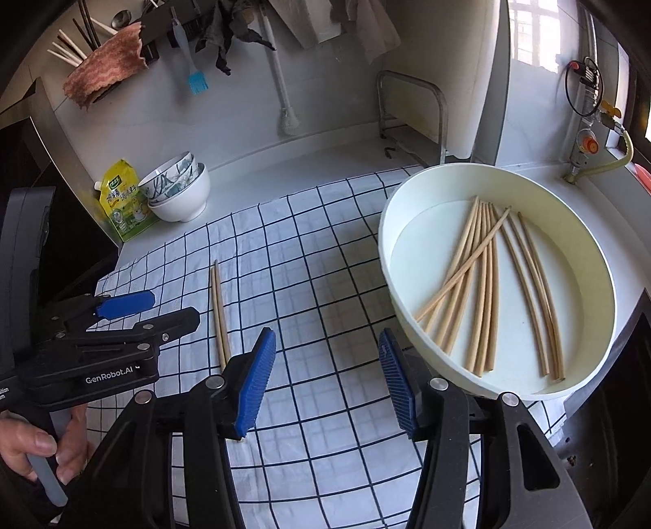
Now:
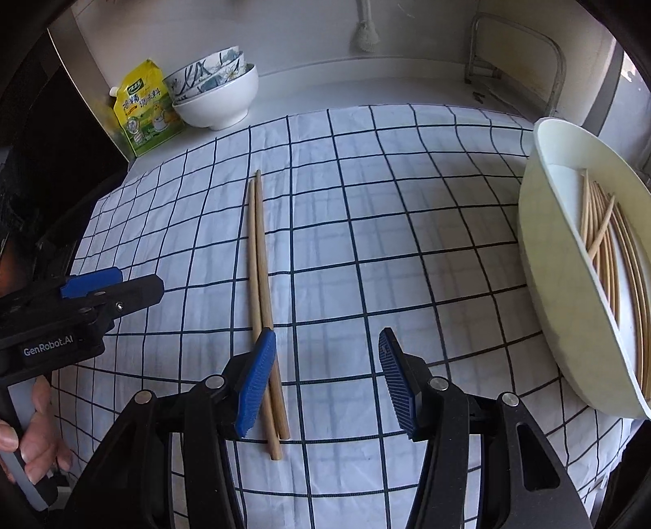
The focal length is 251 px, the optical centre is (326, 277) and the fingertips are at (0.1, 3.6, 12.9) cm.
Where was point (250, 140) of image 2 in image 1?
[208, 235]
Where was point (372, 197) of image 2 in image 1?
[288, 272]
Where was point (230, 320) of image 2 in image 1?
[207, 363]
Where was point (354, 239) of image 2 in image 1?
[276, 303]
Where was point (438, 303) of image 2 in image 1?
[329, 337]
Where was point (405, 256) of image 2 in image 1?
[308, 310]
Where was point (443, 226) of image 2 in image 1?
[335, 283]
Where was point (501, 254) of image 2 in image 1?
[379, 296]
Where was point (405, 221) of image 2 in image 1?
[309, 286]
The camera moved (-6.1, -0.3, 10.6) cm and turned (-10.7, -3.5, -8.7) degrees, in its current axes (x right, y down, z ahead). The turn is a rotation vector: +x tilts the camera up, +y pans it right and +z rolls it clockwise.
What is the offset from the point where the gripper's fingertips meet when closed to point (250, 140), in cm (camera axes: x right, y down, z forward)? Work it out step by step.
Same point in image 1: (208, 235)
Lens distortion: too large to triangulate
Estimated depth: about 24.8 cm
Right of the camera: about -8.8 cm
Down from the camera: about -15.8 cm
From the fingertips = (right, down, depth) - fingertips = (-8.8, -15.8, 24.8) - (0.1, 3.6, 12.9) = (-8.9, -19.4, 11.9) cm
Is that point where the fingertips would close? no
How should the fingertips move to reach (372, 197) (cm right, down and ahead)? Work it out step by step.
Same point in image 1: (288, 272)
Lens distortion: small
Without the rotation = (288, 272) rotated by (10.7, 3.5, 8.7) degrees = (308, 220)
Parallax in x = 308 - 372 = -64 px
Pixels from centre = 308 - 326 = -18 px
Depth = (focal length * move right - pixels from centre * move ahead) / parallax = (251 * (-6.1) - (-18) * 10.6) / (-64) = (-1531.1 - (-190.8)) / (-64) = -1340.3 / (-64) = 20.9 cm
Right of the camera: about 4.0 cm
Down from the camera: about -7.0 cm
From the fingertips = (right, down, depth) - fingertips = (4.0, -7.0, 20.9) - (0.1, 3.6, 12.9) = (3.9, -10.6, 8.0) cm
Is that point where the fingertips would close? no
